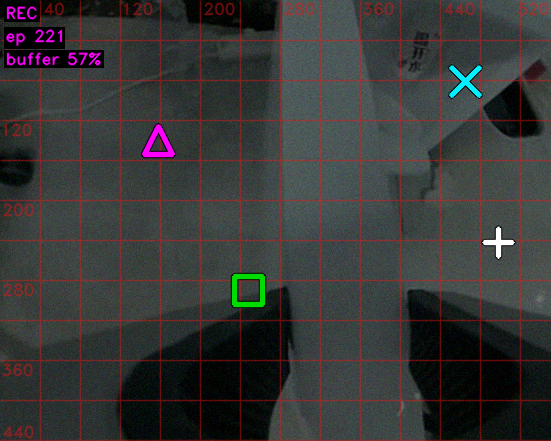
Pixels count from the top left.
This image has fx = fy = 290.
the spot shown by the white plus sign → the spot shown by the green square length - 516 millimetres
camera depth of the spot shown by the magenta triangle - 527 millimetres
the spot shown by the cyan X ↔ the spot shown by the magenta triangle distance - 531 millimetres
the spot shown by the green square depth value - 496 millimetres
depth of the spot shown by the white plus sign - 516 millimetres
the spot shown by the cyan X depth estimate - 314 millimetres
